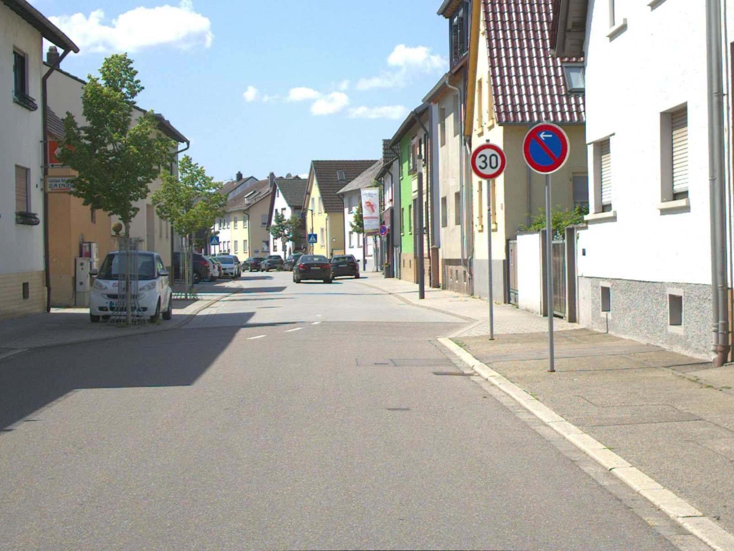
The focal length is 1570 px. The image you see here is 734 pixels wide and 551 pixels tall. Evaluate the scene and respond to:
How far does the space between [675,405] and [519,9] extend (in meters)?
30.3

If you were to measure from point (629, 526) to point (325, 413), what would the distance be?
644 centimetres

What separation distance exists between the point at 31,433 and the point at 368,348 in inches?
460

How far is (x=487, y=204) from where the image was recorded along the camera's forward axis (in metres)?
49.0

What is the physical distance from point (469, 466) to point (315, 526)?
262 centimetres

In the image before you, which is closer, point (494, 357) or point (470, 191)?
point (494, 357)

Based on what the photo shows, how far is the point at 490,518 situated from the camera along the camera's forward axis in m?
9.10

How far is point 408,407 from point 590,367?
4.75 metres

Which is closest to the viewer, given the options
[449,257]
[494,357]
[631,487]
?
[631,487]

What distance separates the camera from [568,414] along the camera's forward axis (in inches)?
575

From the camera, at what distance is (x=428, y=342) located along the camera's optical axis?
86.3 feet

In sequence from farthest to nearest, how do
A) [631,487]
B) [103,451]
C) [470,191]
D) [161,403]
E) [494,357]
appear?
[470,191] > [494,357] > [161,403] > [103,451] > [631,487]

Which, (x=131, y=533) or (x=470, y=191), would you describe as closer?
(x=131, y=533)

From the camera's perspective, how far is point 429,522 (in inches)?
349

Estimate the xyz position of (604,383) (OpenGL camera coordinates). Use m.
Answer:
(2.63, -1.19, -17.37)

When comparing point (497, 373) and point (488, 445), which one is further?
point (497, 373)

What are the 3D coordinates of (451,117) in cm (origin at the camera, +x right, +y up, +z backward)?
(341, 637, -6369)

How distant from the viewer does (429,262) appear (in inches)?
2911

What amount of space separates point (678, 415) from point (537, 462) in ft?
10.3

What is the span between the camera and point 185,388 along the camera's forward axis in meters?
17.6

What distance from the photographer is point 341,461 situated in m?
11.4

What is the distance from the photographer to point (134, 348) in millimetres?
25712

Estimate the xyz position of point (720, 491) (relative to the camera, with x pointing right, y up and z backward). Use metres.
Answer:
(2.20, -1.33, -9.73)
